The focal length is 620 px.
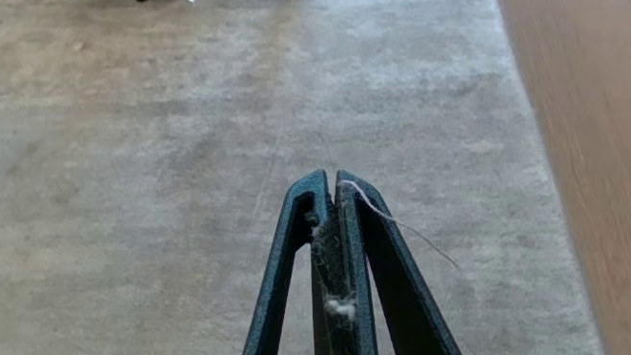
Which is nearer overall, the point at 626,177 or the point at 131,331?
the point at 131,331

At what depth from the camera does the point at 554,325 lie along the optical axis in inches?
33.15

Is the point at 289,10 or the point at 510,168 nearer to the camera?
the point at 510,168

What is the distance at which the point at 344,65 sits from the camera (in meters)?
1.19

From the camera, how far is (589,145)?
106.8 centimetres

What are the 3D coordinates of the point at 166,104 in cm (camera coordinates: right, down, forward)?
(-27.7, -13.2, 112.1)

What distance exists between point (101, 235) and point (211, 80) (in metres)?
0.38

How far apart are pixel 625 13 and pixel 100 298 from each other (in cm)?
115.9

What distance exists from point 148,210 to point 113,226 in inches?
2.33

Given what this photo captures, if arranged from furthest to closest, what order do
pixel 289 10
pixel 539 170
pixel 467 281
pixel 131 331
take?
pixel 289 10 > pixel 539 170 > pixel 467 281 > pixel 131 331

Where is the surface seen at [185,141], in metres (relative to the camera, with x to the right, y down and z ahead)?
(-0.229, -0.060, 1.061)

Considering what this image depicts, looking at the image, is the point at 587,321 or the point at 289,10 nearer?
the point at 587,321

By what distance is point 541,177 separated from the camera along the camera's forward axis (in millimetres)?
1014

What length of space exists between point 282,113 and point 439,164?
11.48 inches

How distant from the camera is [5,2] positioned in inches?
52.38

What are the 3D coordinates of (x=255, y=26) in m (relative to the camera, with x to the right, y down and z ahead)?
(-0.125, -0.305, 1.271)

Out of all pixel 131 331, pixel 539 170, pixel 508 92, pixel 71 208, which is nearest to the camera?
pixel 131 331

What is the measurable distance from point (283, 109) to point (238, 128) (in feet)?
0.30

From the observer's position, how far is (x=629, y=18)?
4.258 ft

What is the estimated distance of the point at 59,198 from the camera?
97.8 centimetres

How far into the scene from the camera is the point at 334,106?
3.674 feet

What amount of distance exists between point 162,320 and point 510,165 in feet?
2.00

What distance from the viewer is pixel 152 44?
1.24 m
